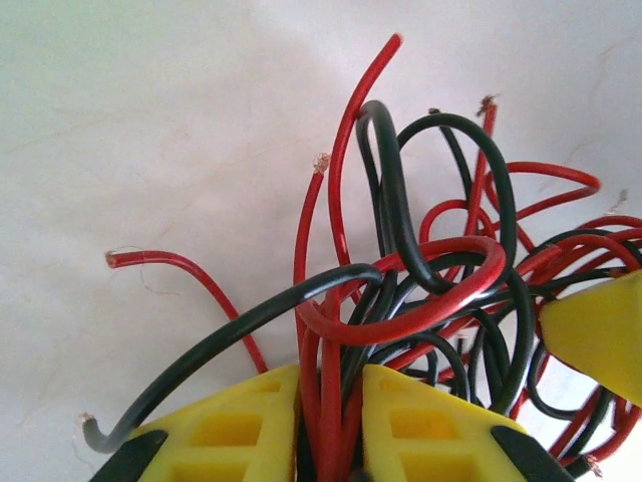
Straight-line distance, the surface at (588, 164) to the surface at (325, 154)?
12.5 centimeters.
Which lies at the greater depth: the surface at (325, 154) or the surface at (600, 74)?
The surface at (600, 74).
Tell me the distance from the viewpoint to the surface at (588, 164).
17.8 centimeters.
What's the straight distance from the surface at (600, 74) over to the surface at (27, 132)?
23.8 centimeters.
